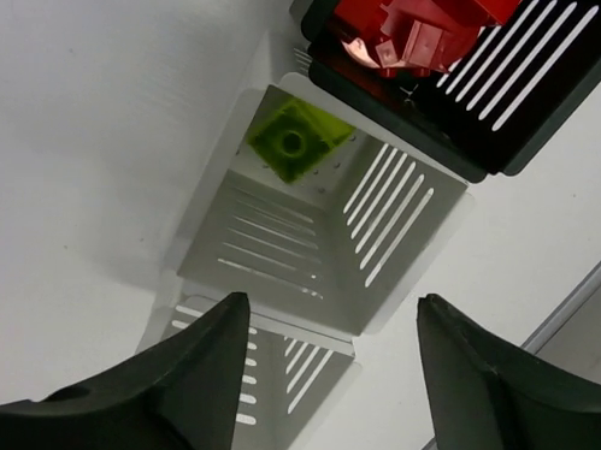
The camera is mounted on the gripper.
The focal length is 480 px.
- Relative to my fingertips, how far to the side is the white container at pixel (x=325, y=250)? A rough figure will do.
- 4 mm to the left.
- Along the approach vector, what's the offset from the TCP to the white container at pixel (x=325, y=250)?
A) 254 mm
B) 65 mm
C) 128 mm
- B
